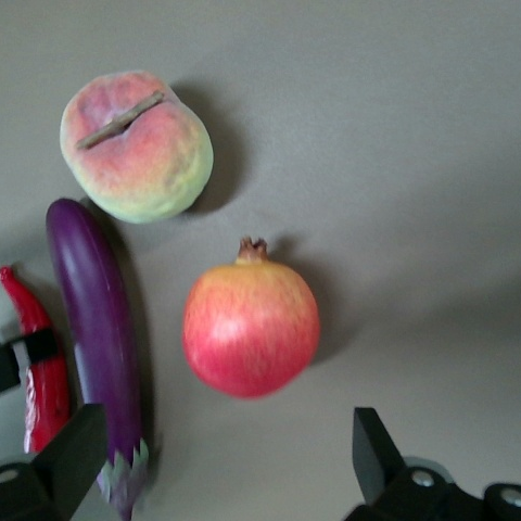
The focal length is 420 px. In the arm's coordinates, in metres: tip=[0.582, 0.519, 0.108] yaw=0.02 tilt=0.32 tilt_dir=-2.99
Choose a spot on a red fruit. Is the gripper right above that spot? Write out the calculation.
Red fruit: pixel (250, 327)
Going straight down, the gripper lands at: (267, 368)
Error right in the picture ≈ -0.008 m
Error up in the picture ≈ 0.021 m
Picture right, in the arm's axes = (cos(yaw), sin(yaw)) = (cos(0.02), sin(0.02)) = (1.000, 0.020)
Picture up, in the arm's axes = (-sin(yaw), cos(yaw)) = (-0.020, 1.000)
Move = error right · picture right + error up · picture up = -0.008 · (1.000, 0.020) + 0.021 · (-0.020, 1.000) = (-0.008, 0.021) m
New position = tip + move = (0.582, 0.519) + (-0.008, 0.021) = (0.574, 0.540) m
Length of the move = √((-0.008)² + 0.021²) = 0.022 m
Lined up (within 0.02 m)? 0.022 ≥ 0.02, so no
